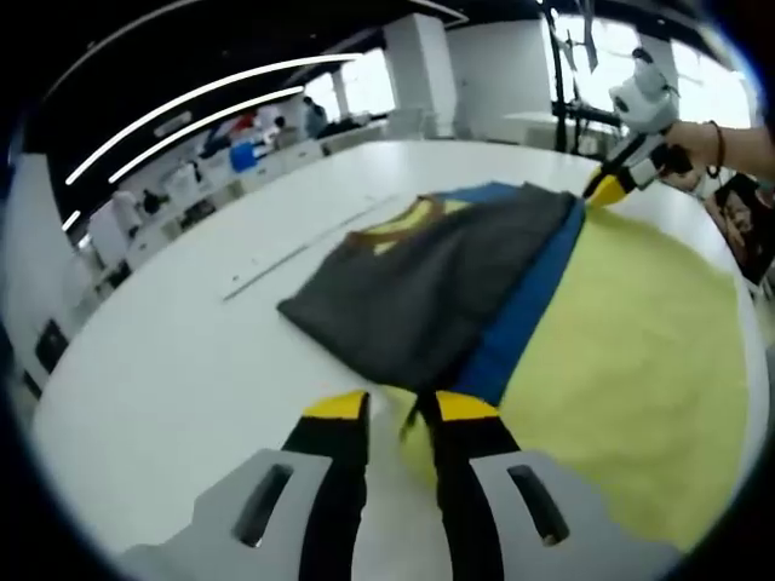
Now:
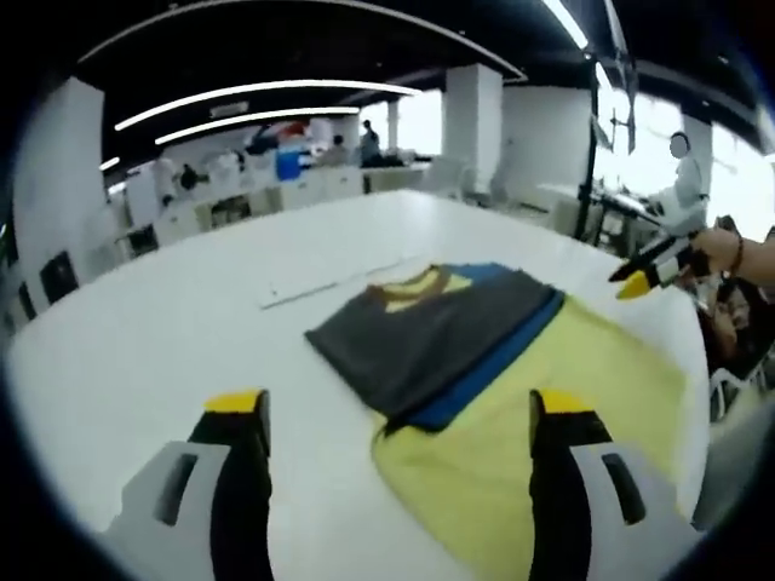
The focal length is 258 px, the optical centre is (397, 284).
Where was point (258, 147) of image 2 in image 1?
[211, 150]
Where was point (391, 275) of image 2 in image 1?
[372, 218]
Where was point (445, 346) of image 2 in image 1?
[464, 279]
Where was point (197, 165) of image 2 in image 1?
[156, 187]
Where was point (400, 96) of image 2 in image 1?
[341, 63]
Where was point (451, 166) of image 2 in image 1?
[409, 116]
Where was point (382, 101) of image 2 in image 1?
[323, 73]
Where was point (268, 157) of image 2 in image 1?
[221, 155]
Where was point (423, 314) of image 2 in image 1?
[423, 245]
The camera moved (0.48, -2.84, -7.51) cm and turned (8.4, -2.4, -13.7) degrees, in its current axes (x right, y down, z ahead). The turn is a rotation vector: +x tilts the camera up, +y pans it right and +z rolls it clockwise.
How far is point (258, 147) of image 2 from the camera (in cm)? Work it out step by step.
Match in image 1: (211, 150)
Lens distortion: too large to triangulate
Depth ≈ 471.9 cm
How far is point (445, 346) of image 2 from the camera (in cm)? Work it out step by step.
Match in image 1: (464, 279)
Lens distortion: small
Corrected for the turn = (464, 279) rotated by (-8.4, 2.4, 13.7) degrees = (471, 335)
Disparity in x = 471 − 445 = 26 px
Pixels from centre = 471 − 397 = 74 px
Depth = (focal length × move right − pixels from centre × move ahead) / disparity = (258 × 0.48 − 74 × (-7.51)) / 26 = (123.84 − (-555.74)) / 26 = 679.58 / 26 = 26.1 cm
